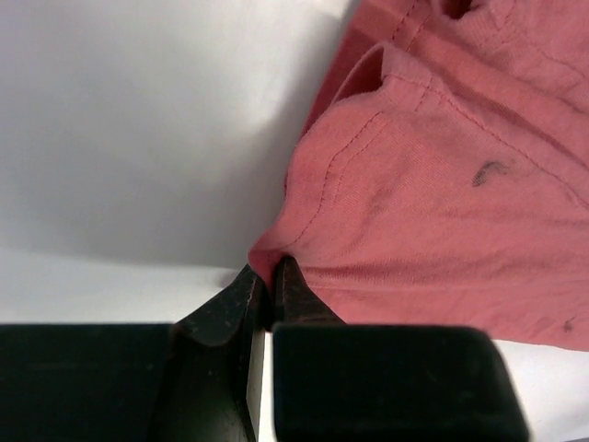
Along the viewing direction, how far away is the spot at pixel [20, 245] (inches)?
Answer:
4.6 inches
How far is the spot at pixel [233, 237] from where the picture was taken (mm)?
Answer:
137 millimeters
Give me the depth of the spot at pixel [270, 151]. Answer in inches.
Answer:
4.6 inches
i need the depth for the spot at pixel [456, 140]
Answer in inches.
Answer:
5.0 inches
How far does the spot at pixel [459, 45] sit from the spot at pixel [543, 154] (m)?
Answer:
0.064 meters
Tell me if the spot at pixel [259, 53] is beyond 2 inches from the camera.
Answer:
yes
